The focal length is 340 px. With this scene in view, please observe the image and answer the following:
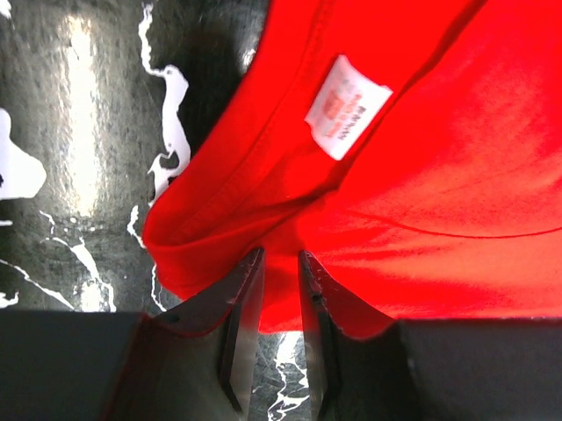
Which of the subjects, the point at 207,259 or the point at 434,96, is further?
the point at 207,259

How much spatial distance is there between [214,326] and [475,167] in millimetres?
129

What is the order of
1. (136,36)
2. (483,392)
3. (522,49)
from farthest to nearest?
(522,49)
(136,36)
(483,392)

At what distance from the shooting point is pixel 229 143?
123 millimetres

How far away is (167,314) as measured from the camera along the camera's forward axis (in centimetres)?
7.9

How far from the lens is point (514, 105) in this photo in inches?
5.15

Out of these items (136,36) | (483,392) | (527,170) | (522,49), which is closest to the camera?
(483,392)

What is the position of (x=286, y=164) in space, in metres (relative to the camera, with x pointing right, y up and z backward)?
(0.002, 0.019, -0.133)

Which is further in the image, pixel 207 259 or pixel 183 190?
pixel 207 259

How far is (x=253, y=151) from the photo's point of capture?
0.13 m

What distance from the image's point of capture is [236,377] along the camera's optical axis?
0.09m

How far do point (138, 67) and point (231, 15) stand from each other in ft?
0.11

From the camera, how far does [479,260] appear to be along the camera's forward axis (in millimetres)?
175

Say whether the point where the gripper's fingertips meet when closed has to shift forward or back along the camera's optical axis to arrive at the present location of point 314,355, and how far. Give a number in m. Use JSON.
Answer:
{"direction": "back", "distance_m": 0.052}

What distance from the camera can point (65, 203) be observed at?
0.12 m

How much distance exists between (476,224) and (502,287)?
0.05 m

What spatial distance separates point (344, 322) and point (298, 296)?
0.09 meters

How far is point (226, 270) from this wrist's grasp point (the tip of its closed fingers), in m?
0.02

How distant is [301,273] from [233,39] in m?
0.09

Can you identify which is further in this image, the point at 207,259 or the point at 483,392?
the point at 207,259

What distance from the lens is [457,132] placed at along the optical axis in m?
0.13

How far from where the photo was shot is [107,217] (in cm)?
12.6

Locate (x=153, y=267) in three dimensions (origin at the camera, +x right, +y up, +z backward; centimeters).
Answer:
(-5.4, -2.3, -14.3)

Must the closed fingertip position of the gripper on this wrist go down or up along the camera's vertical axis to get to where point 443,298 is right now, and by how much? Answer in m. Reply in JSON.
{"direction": "down", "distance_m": 0.026}

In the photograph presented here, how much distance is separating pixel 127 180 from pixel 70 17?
0.166ft

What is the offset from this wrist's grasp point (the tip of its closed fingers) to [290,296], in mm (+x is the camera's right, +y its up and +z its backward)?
(6, -21, -16)

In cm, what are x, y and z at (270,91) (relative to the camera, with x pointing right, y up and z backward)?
(-0.4, 4.1, -11.5)
